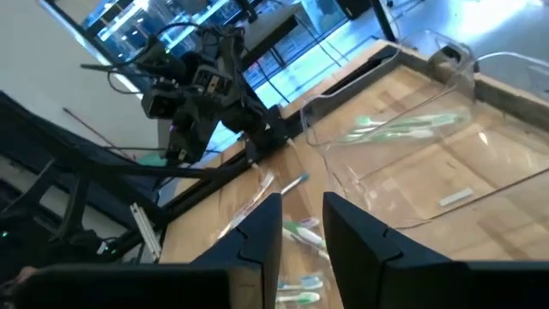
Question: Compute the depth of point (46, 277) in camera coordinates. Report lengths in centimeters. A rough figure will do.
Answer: 3 centimeters.

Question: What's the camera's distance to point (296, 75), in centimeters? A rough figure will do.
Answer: 321 centimeters.

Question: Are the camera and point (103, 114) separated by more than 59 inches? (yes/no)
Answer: Yes.

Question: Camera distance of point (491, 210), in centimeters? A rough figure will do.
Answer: 32 centimeters.

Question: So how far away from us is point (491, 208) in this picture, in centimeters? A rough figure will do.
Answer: 32 centimeters.

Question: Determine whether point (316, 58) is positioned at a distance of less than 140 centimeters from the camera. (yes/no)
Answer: No.

